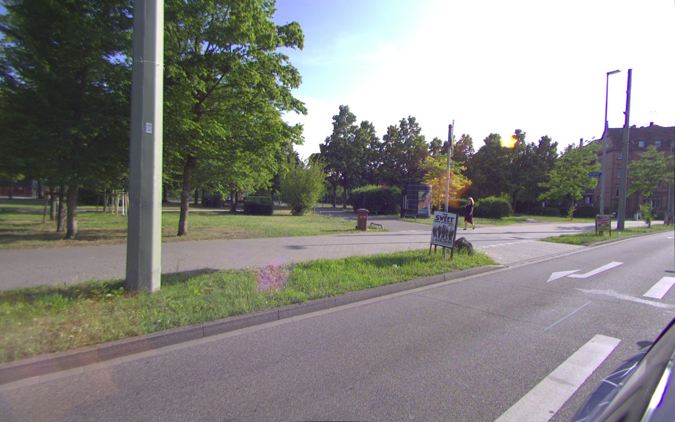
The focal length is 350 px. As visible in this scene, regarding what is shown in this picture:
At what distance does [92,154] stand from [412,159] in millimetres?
45183

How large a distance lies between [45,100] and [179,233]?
4807 millimetres

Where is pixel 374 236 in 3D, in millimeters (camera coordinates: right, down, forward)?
(1532, 1043, 12917)

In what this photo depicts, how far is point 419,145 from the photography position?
50.8 m

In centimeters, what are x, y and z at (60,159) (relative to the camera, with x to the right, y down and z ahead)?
(-726, -121, 930)

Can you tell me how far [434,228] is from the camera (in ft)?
30.2

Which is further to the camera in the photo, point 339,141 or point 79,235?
point 339,141

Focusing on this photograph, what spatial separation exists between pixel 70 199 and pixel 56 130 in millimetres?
1807

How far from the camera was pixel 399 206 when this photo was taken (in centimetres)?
3234

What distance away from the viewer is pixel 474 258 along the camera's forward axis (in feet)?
30.0

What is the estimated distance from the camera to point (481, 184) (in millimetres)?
53820

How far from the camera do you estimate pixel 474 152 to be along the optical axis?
5376 centimetres

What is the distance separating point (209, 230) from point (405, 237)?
7.38 m

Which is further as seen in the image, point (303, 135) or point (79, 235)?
point (303, 135)

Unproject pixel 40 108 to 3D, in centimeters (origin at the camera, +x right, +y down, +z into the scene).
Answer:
(-735, -239, 876)

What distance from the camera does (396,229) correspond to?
52.4 ft

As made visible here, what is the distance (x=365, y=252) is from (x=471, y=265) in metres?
2.61

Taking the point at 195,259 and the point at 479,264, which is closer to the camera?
the point at 195,259

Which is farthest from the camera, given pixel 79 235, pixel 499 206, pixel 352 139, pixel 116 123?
pixel 352 139

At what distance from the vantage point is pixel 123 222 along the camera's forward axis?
15593 mm

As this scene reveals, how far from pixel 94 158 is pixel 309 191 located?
65.9 feet

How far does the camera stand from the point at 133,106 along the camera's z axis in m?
4.84

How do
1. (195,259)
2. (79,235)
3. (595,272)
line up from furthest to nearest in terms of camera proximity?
(79,235) > (595,272) > (195,259)
